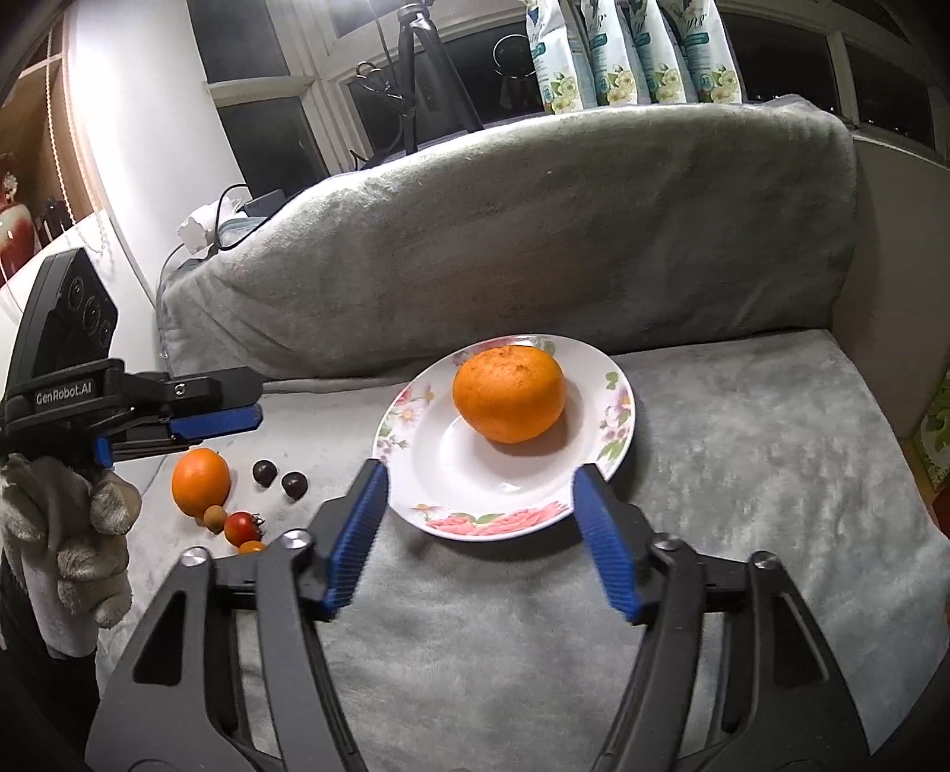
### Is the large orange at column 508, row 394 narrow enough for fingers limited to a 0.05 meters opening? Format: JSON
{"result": false}

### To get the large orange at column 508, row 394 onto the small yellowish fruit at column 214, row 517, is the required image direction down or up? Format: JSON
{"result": "down"}

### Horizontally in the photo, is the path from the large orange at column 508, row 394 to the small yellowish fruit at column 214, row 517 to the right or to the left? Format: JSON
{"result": "left"}

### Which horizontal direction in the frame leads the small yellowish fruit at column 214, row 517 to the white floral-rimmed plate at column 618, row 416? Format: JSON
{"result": "right"}

